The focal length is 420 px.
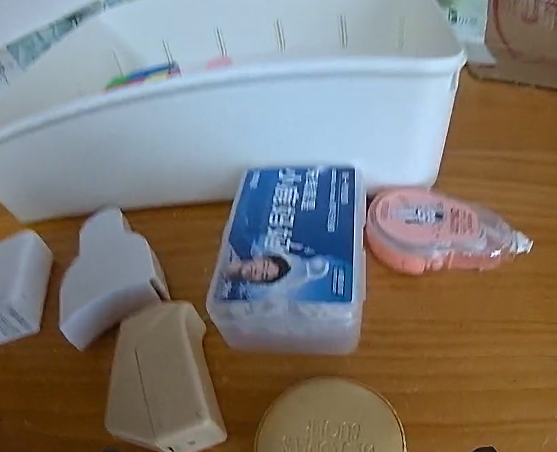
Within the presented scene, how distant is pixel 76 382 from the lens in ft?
0.592

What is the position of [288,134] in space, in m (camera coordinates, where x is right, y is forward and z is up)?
(0.004, 0.198, 0.044)

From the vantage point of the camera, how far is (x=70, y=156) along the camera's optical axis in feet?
0.730

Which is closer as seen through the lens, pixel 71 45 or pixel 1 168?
pixel 1 168

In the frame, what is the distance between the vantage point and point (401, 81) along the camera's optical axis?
0.166 meters

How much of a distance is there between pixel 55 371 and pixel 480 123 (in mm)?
308

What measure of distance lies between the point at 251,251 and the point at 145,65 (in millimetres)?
345

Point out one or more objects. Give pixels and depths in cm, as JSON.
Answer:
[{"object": "round gold tin", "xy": [331, 450], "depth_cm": 12.4}]

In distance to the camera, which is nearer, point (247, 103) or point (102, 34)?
point (247, 103)

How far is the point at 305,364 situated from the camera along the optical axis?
6.57 inches

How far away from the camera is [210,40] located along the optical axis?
15.75 inches

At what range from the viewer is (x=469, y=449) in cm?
12.9

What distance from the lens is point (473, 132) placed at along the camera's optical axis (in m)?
0.265

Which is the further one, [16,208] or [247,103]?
[16,208]

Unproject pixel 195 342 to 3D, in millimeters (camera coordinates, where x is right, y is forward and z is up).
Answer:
(-34, 164, -46)

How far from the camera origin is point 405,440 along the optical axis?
129 mm

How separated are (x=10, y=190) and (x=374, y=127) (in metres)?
0.231

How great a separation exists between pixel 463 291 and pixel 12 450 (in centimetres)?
23.4
